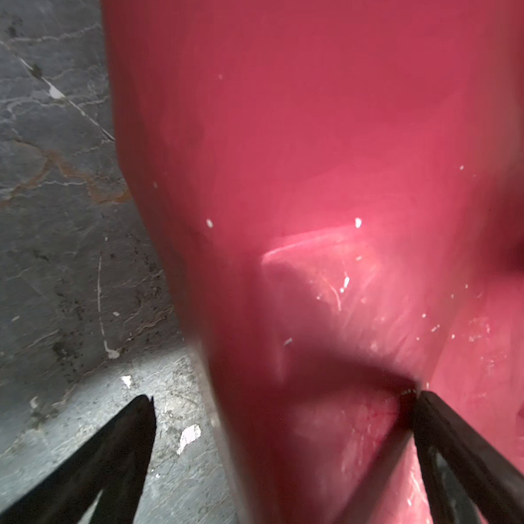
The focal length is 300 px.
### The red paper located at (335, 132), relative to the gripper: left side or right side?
Right

